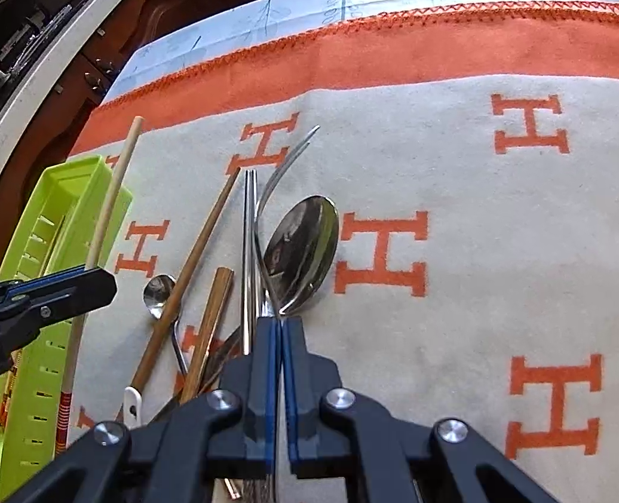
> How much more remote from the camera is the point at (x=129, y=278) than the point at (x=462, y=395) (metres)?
0.102 m more distance.
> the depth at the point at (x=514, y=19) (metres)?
The depth is 0.204 m.
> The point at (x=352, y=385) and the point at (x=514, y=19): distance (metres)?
About 0.275 m, straight-line.
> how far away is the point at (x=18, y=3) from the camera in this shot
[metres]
I'd say 0.388 m.
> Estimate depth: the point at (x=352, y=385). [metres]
Roughly 0.158 m.
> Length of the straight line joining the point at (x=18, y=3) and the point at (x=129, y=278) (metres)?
I'd say 0.635 m.
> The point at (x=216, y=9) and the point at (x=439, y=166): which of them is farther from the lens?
The point at (x=216, y=9) sits farther back.
